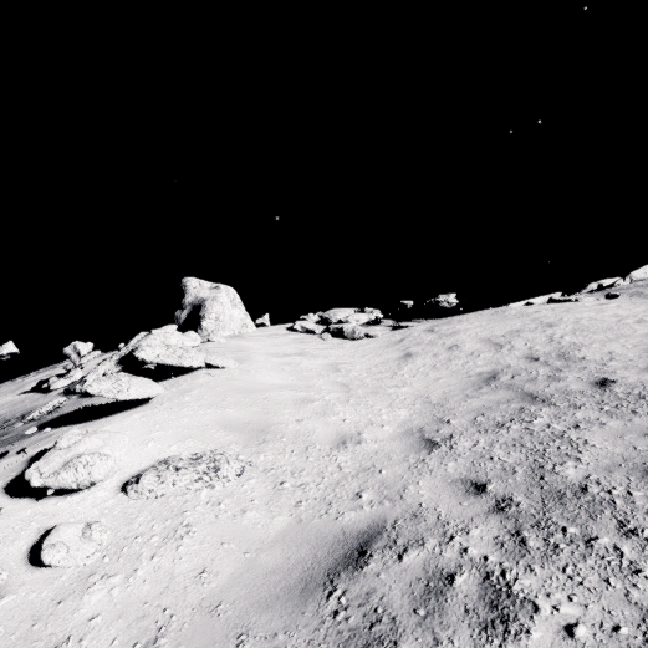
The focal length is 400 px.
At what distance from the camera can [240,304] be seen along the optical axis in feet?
49.5

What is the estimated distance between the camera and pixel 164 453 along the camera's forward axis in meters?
4.86

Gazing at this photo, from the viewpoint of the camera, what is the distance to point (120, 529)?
3633 millimetres

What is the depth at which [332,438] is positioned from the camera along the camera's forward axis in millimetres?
5606

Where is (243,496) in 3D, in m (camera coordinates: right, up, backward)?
(-0.86, -1.81, -4.14)

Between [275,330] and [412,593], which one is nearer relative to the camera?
[412,593]

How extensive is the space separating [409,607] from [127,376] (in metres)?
5.50

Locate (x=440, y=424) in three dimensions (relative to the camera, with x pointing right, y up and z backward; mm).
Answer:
(1662, -1463, -5897)

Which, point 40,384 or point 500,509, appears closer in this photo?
point 500,509

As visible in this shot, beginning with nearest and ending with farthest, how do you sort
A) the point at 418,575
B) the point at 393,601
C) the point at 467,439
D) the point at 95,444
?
the point at 393,601 < the point at 418,575 < the point at 95,444 < the point at 467,439

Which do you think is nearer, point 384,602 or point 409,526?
point 384,602

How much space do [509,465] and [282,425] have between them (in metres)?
2.96

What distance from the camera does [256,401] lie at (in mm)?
6574

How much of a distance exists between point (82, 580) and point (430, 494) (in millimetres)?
3079

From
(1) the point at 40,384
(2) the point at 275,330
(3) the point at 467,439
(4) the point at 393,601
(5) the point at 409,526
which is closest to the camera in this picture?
(4) the point at 393,601

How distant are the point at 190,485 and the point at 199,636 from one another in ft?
5.70

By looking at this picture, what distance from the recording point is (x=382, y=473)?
4.60 meters

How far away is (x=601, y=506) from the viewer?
3194 millimetres

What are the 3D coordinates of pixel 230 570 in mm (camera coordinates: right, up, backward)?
(-768, -2007, -3223)

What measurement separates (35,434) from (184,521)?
4.34 m

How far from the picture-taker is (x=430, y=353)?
10411 mm

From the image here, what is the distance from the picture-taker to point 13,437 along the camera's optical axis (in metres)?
6.46

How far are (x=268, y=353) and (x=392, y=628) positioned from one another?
28.7 ft
